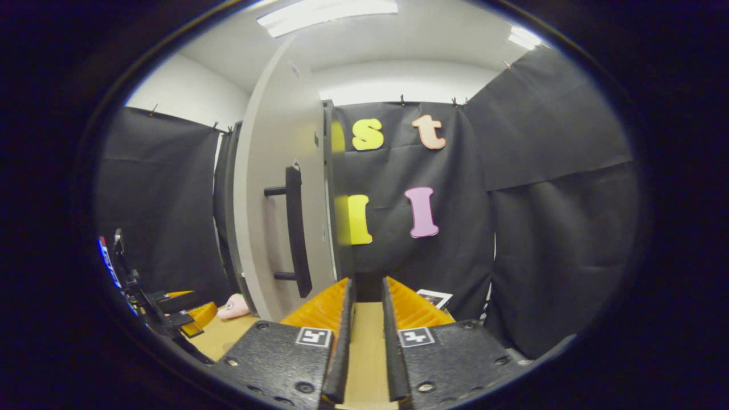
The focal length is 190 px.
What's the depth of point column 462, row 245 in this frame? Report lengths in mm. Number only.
864
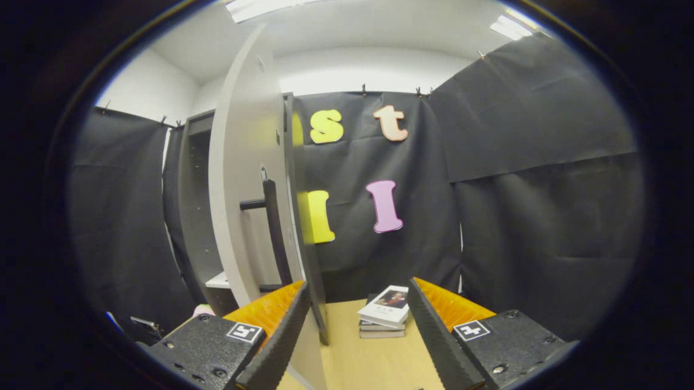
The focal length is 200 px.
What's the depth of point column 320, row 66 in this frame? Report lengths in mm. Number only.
1076
